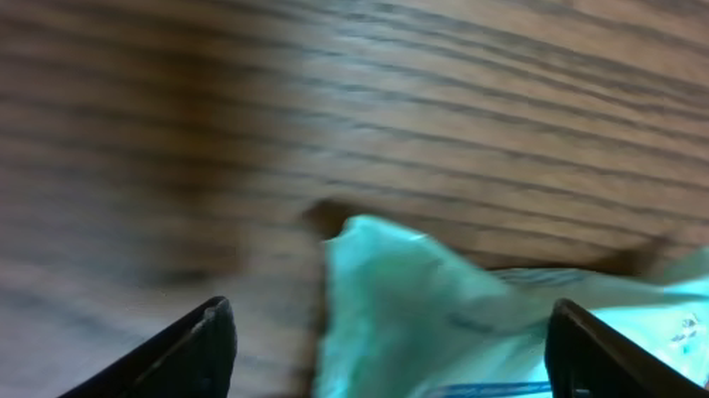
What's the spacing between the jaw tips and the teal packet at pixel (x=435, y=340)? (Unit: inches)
1.1

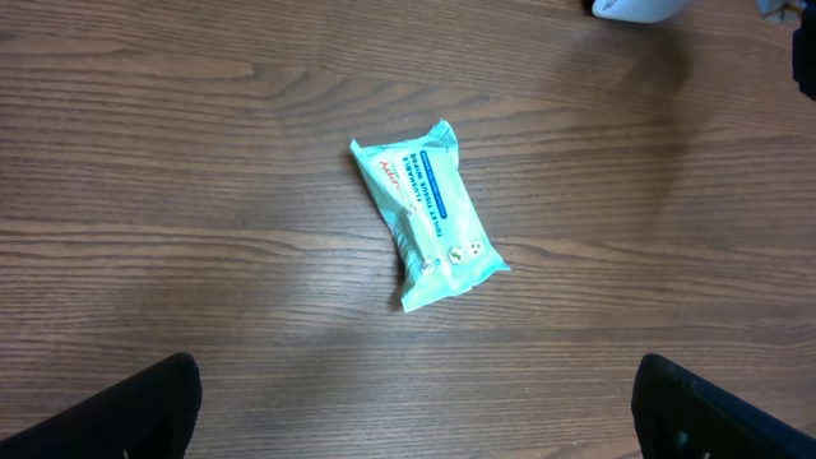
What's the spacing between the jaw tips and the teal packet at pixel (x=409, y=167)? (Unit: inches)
8.1

